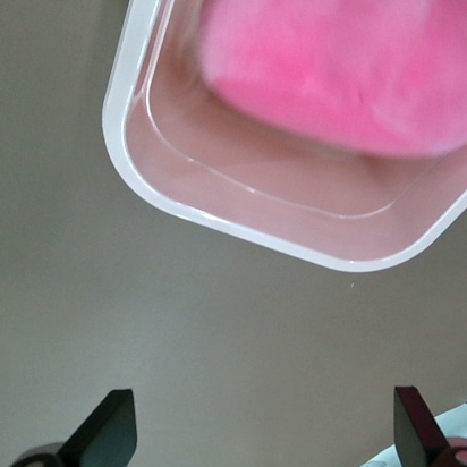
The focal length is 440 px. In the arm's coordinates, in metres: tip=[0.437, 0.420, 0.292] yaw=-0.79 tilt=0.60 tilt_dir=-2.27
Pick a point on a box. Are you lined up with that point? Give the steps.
Box: at (338, 210)
Going straight down, the gripper lands at: (257, 86)
Error right in the picture ≈ 0.061 m
Error up in the picture ≈ -0.066 m
Picture right, in the arm's axes = (cos(yaw), sin(yaw)) = (cos(-0.79), sin(-0.79)) = (0.704, -0.710)
Picture up, in the arm's axes = (-sin(yaw), cos(yaw)) = (0.710, 0.704)
Move = error right · picture right + error up · picture up = 0.061 · (0.704, -0.710) + (-0.066) · (0.710, 0.704) = (-0.004, -0.090) m
New position = tip + move = (0.437, 0.420) + (-0.004, -0.090) = (0.433, 0.330) m
Distance to move = √((-0.004)² + (-0.090)²) = 0.090 m
Lined up (within 0.02 m)? 0.090 ≥ 0.02, so no
